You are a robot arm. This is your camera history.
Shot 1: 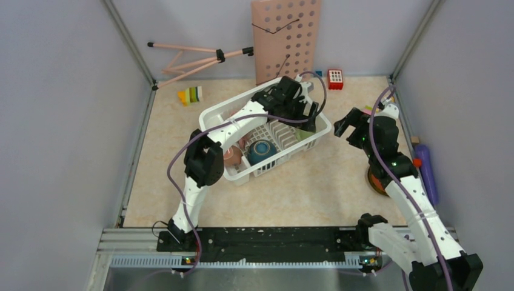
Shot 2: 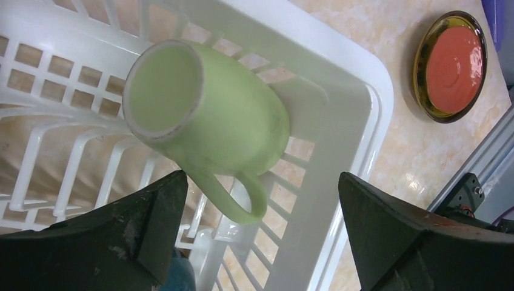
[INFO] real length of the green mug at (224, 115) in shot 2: 109 mm
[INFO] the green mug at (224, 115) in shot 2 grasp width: 74 mm
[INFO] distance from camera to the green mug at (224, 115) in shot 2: 142 mm
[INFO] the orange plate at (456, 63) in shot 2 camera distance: 369 mm
